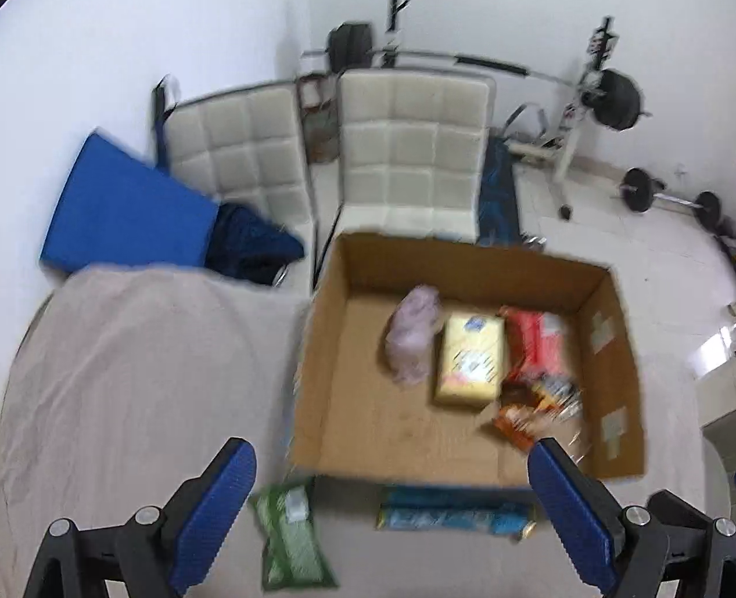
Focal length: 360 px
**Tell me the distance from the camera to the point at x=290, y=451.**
25.9 cm.

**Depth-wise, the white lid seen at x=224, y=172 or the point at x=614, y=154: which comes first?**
No white lid in view.

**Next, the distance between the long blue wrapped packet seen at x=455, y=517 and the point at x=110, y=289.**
60.4 cm.

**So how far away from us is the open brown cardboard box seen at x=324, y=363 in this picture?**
36.7 cm.

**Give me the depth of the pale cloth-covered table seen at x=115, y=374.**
40.6 cm.

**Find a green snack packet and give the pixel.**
x=292, y=534

